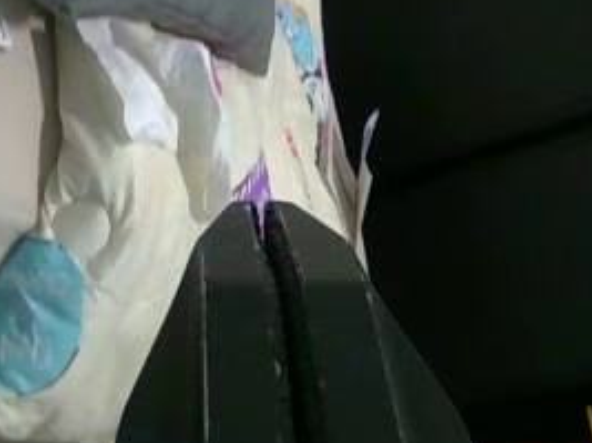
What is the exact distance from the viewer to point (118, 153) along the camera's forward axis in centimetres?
55.6

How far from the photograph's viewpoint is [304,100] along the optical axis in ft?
3.675

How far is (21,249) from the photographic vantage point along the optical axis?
0.527 metres

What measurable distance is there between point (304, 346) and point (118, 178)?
1.600 ft

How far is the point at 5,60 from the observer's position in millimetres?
540

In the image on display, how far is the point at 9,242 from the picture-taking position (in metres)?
0.524

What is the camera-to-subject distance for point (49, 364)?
52.3cm

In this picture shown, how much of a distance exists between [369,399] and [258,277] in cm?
1.9

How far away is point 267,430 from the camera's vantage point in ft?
0.240

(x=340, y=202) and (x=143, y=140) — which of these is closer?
(x=143, y=140)

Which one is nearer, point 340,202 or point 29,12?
point 29,12

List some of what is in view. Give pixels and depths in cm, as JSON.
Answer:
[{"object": "patterned quilt", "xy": [211, 98], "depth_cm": 60.1}]

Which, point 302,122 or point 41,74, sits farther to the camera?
point 302,122

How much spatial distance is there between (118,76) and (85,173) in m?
0.069

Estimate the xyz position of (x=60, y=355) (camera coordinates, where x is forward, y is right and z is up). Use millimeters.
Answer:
(526, -138, -78)

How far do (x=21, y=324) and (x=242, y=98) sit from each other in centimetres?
35.2

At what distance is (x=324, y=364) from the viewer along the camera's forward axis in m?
0.078

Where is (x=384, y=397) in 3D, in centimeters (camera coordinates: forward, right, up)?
(7.7, 0.7, -1.4)
